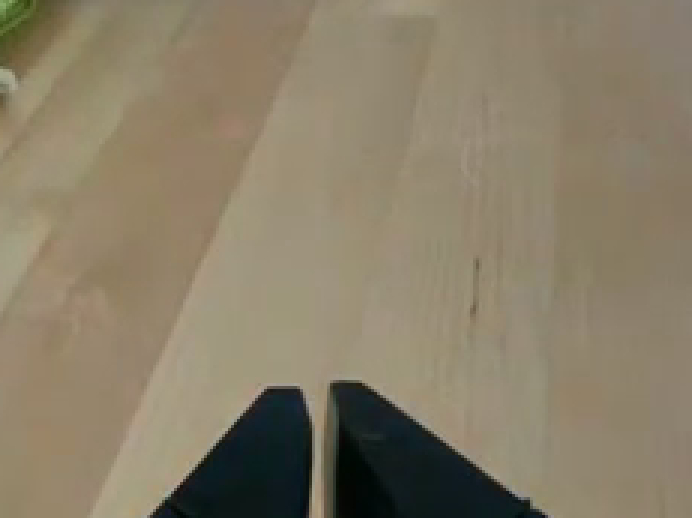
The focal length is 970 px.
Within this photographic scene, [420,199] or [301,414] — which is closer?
[301,414]

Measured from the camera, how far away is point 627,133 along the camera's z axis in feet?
1.039

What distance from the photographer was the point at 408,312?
0.257 meters

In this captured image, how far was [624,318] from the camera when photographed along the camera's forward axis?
256 millimetres

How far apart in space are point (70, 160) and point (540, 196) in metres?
0.147

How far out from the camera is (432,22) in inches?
14.63

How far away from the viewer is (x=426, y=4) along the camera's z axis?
15.04 inches

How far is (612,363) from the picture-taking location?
0.803 feet

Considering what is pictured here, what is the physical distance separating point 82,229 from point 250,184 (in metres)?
0.053

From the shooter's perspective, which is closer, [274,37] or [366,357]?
[366,357]

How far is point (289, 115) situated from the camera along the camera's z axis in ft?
1.071

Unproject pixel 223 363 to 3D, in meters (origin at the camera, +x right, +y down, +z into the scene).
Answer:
(-0.032, 0.027, 0.244)

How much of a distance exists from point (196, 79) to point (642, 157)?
151 mm

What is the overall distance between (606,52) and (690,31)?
0.034m

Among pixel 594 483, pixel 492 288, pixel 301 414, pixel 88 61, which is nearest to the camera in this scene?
pixel 301 414

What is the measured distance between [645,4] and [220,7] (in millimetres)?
161

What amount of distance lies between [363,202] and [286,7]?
0.126 m

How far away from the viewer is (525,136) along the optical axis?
31.6 centimetres

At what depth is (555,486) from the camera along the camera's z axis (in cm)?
21.8

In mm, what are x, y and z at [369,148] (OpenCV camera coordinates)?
(6, -35, 311)

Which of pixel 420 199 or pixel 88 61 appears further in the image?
pixel 88 61

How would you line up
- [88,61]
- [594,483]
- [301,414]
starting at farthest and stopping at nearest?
[88,61] > [594,483] > [301,414]

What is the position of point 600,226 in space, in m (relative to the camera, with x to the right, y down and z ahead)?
(0.070, -0.009, 0.283)
